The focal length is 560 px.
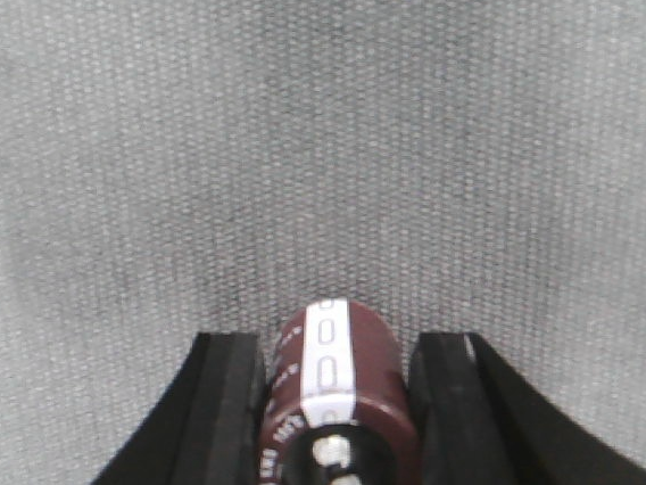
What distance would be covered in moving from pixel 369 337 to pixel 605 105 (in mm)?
67

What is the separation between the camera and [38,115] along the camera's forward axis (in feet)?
0.405

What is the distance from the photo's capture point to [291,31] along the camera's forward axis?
11.6 centimetres

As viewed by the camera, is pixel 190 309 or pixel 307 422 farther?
pixel 190 309

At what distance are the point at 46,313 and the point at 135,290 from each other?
0.022 meters

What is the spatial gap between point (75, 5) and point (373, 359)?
0.309 feet

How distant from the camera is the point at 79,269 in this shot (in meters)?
0.131

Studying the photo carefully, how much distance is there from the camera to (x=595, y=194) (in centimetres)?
11.8

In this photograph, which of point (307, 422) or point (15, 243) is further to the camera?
point (15, 243)

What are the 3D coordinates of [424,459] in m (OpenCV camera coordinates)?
(0.016, 0.034, 0.089)

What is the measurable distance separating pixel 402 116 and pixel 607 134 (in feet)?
0.139

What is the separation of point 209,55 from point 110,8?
2.2 centimetres

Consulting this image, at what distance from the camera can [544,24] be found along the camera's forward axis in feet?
0.363

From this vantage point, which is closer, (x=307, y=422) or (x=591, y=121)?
(x=307, y=422)

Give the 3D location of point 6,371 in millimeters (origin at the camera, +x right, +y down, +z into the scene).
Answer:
(-76, 31, 139)

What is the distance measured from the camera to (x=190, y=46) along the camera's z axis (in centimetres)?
11.8

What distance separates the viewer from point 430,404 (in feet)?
0.290

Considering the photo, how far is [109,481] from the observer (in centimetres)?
7.2

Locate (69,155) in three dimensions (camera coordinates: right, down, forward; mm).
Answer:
(-55, -19, 125)

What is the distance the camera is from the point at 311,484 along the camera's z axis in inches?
3.58

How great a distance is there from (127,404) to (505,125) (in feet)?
0.354
